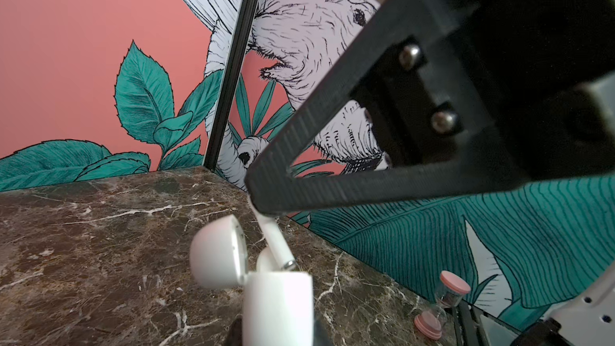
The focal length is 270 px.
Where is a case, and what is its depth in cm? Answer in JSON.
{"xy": [278, 303], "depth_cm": 7.1}
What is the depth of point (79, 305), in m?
0.305
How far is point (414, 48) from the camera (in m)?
0.079
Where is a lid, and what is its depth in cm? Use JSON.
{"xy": [219, 255], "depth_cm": 7.8}
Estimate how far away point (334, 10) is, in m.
0.652
